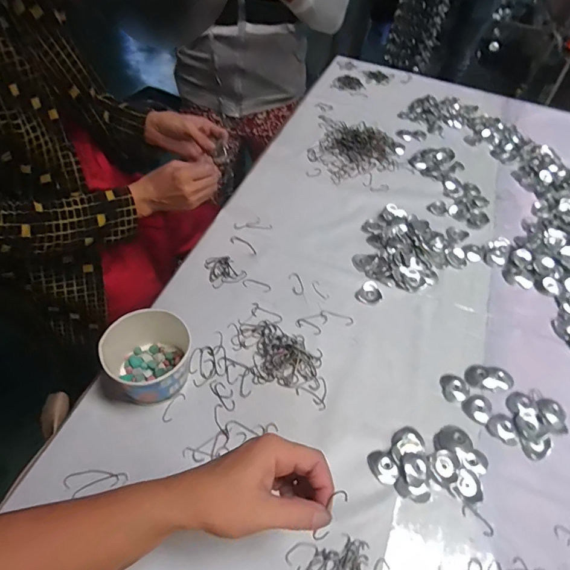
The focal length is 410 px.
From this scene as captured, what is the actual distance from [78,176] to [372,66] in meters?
0.832

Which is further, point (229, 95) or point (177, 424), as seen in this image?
point (229, 95)

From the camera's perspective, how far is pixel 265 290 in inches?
23.53

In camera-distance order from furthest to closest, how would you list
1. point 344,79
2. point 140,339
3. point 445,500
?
point 344,79 → point 140,339 → point 445,500

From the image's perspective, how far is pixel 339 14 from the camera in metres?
0.906

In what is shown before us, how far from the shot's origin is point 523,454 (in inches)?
18.61

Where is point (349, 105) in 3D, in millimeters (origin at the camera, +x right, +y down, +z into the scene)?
(151, -420, 957)

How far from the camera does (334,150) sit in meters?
0.837

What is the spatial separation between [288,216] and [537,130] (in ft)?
2.190

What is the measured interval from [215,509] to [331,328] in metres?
0.319

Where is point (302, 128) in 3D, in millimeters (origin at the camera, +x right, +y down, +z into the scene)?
(38, -336, 874)

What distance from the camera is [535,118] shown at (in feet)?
3.198

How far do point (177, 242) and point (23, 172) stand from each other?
0.369 meters

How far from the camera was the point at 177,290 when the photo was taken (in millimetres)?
587

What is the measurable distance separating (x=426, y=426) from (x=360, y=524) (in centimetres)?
13.9

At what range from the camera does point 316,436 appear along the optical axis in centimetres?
47.3

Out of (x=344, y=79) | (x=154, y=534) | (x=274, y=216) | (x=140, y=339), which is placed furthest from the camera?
(x=344, y=79)

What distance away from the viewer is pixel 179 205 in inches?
24.05

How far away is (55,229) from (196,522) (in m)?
0.441

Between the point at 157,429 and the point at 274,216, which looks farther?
the point at 274,216

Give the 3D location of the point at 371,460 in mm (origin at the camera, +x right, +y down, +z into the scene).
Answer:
(97, 197, 457)

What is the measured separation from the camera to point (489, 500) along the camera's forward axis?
0.438 metres
